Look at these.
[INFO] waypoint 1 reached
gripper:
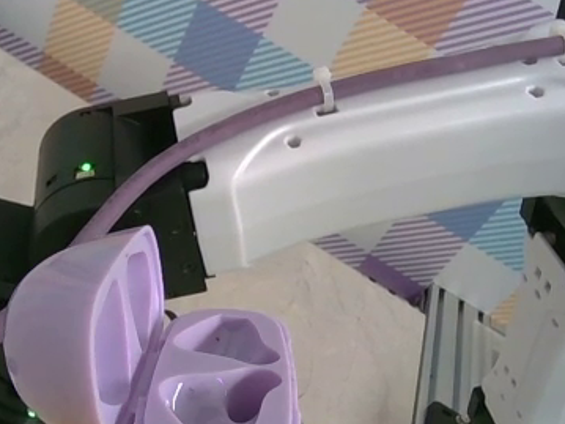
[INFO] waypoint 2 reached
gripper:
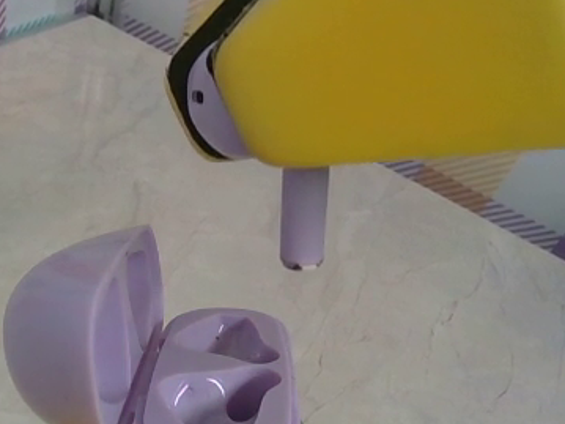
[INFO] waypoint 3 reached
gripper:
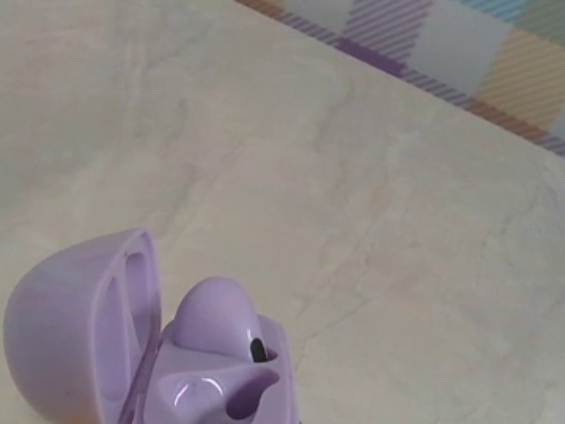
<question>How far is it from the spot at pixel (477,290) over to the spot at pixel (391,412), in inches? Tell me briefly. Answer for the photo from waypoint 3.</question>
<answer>Looks like 5.6 in.</answer>
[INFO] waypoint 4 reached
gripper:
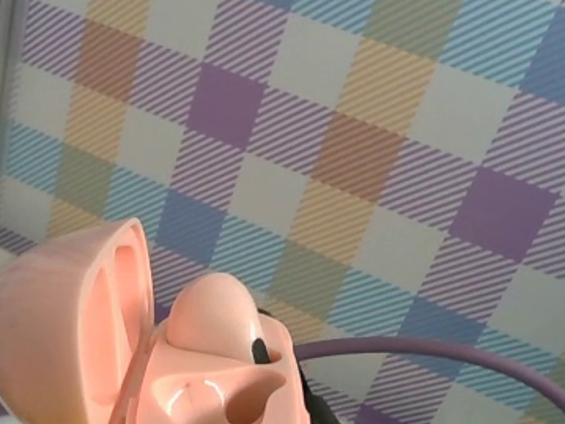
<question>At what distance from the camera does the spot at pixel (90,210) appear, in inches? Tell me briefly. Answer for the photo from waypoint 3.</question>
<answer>The camera is 15.9 in from the spot at pixel (90,210).</answer>
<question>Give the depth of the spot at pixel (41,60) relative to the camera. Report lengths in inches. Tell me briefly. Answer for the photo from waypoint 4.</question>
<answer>Around 33.1 in.</answer>
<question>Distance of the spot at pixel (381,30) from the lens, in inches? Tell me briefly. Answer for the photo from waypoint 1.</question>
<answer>28.2 in.</answer>
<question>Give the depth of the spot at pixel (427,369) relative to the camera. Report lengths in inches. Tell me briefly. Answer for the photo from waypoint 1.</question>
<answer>That's 27.5 in.</answer>
